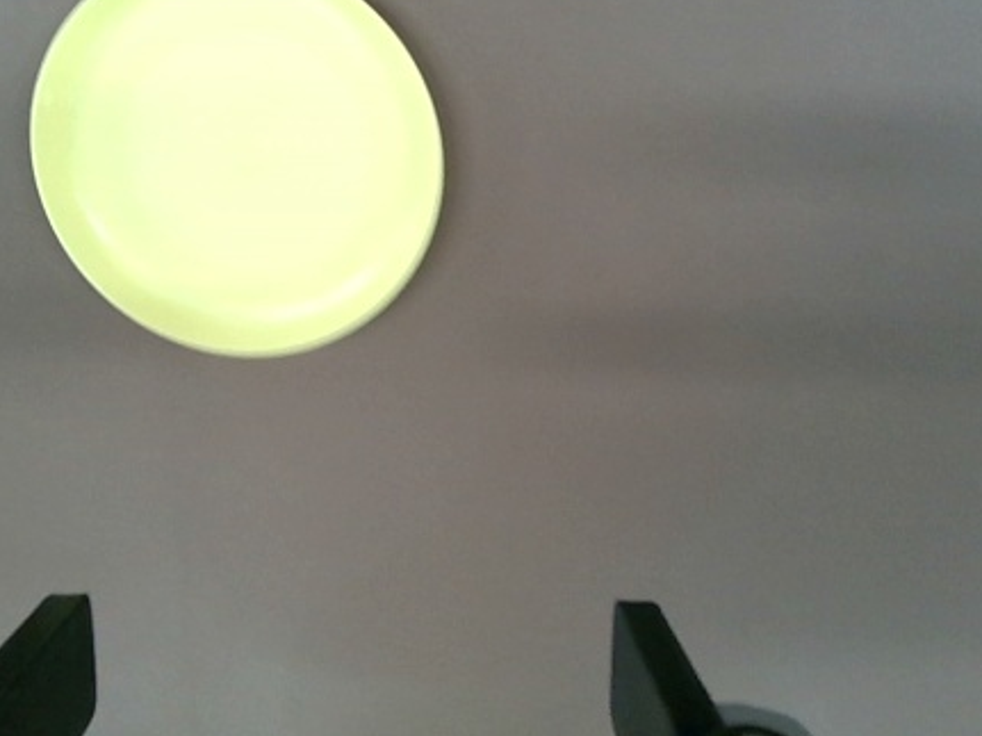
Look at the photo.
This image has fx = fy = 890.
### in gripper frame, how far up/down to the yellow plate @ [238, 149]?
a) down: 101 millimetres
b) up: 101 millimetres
b) up: 101 millimetres

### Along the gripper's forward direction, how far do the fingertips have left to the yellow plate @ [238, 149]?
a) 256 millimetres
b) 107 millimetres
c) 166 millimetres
a) 256 millimetres

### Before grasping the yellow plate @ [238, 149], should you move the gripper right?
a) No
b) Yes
a) No

